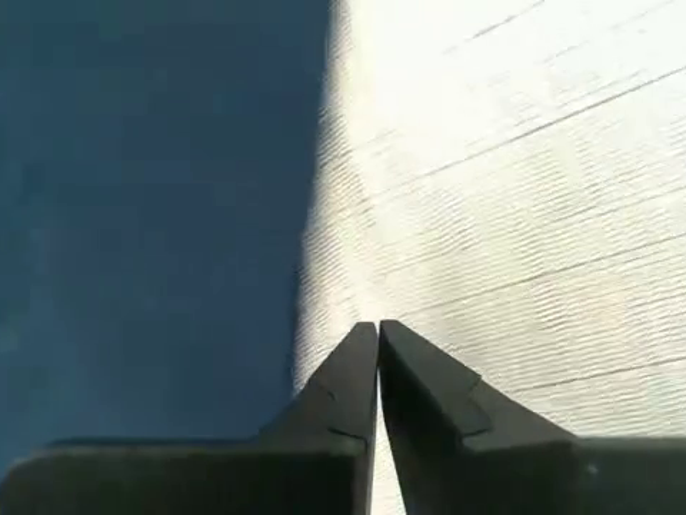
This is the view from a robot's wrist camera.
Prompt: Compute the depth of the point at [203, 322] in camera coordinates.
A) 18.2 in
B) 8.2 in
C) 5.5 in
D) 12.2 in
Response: C)

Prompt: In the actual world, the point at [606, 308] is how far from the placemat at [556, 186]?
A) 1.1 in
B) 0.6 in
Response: A)

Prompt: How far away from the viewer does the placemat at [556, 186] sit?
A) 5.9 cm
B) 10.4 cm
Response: B)

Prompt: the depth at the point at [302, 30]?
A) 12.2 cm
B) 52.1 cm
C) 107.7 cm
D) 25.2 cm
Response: A)

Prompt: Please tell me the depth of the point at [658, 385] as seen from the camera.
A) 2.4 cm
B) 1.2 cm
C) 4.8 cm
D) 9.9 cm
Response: D)

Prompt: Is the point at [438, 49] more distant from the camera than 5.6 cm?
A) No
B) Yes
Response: B)

